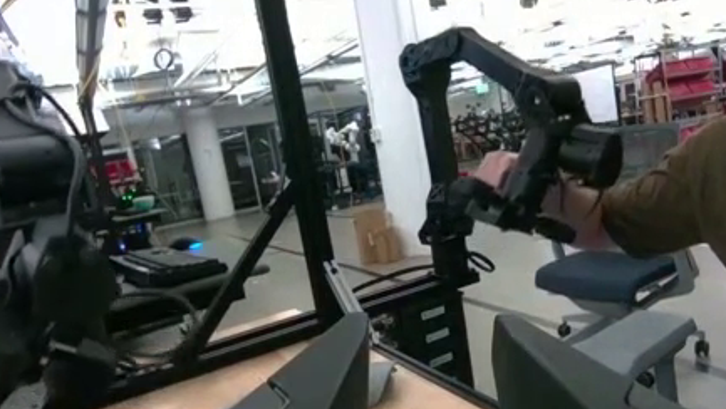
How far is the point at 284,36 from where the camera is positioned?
73.1cm

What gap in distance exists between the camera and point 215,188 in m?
5.106

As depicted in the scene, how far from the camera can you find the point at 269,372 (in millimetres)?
691

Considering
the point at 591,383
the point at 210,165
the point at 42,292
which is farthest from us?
the point at 210,165

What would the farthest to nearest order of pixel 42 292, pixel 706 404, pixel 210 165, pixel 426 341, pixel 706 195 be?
pixel 210 165 → pixel 706 404 → pixel 426 341 → pixel 706 195 → pixel 42 292

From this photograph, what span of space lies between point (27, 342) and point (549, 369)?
50.5cm

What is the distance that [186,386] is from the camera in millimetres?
685

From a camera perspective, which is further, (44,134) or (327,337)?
(44,134)

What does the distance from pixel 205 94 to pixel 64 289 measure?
16.292 ft

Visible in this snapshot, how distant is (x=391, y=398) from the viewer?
55.6 centimetres

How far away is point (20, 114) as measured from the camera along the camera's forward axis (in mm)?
467

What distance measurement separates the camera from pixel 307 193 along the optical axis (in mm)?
760

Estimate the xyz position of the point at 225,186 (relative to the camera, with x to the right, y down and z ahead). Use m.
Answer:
(-1.278, -0.158, 5.131)

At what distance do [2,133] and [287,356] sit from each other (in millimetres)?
431

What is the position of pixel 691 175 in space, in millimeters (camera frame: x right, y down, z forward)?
(375, -34, 606)

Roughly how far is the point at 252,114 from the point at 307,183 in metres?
4.663

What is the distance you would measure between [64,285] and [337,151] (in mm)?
4688

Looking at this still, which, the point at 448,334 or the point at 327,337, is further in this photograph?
the point at 448,334

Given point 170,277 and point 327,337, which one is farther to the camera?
point 170,277

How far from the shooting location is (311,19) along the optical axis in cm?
492.4

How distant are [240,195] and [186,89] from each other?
3.492 feet

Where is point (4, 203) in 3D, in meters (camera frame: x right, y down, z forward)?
(-0.284, 0.000, 0.437)

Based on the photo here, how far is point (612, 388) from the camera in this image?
6.9cm
